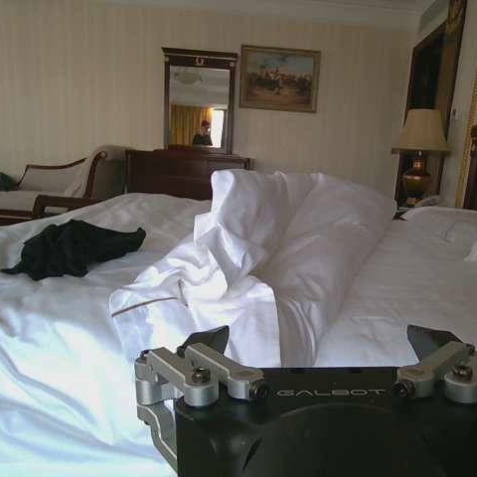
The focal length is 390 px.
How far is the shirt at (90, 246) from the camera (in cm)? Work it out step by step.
Actual size ≈ 28.4 cm
Edges: (20, 253), (143, 242)
Size in pixels = √((143 − 20)² + (253 − 242)²) = 123 px
Distance = focal length × actual size / size in pixels = 390 × 28.4 / 123 = 90.0 cm
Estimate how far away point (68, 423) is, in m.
0.61
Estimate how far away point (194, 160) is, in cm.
366.7
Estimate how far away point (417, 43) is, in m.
3.85
